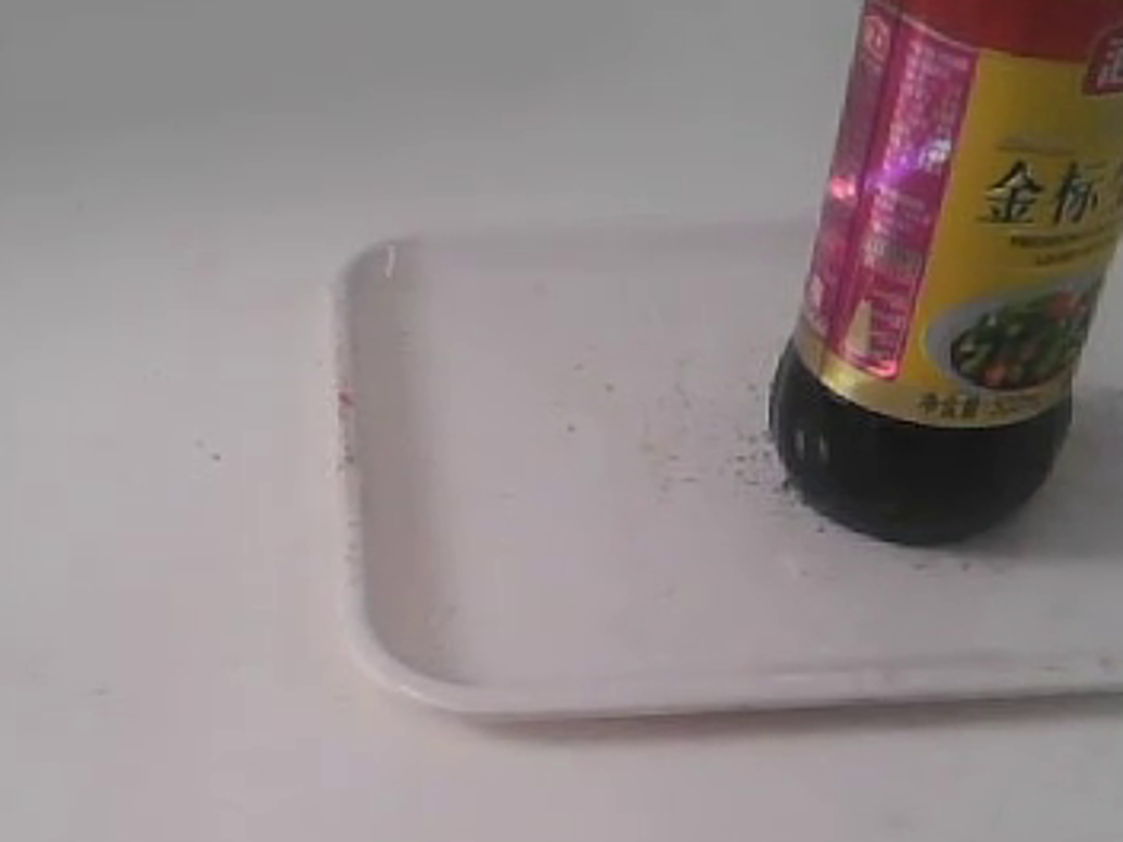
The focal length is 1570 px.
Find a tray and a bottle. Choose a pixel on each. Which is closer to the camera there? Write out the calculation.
Tray: pixel (582, 562), depth ≈ 36.4 cm
Bottle: pixel (965, 237), depth ≈ 31.0 cm
Depths: 31.0 < 36.4
Closer to the camera: bottle
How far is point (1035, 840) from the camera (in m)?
0.30
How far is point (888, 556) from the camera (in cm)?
36.6
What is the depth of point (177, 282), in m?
0.46
